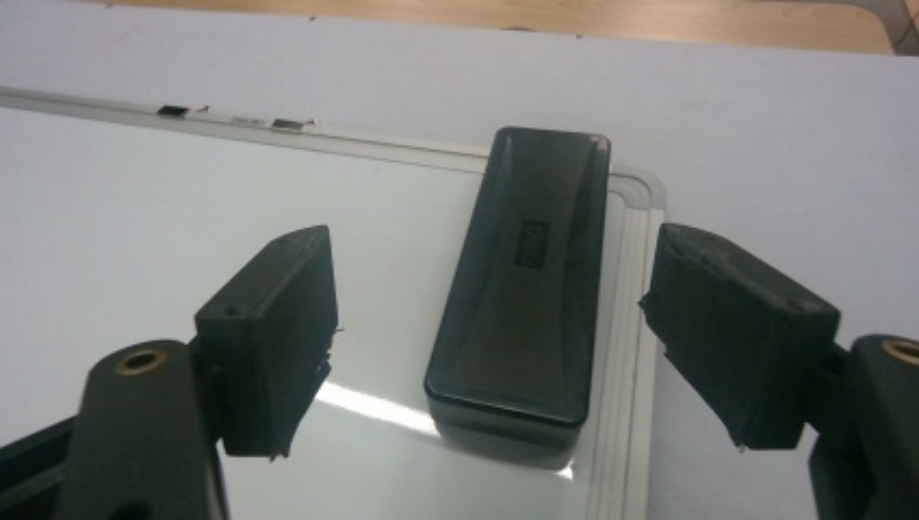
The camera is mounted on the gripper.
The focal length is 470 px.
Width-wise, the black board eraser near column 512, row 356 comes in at 5 cm.
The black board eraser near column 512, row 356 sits 15 cm from the camera.
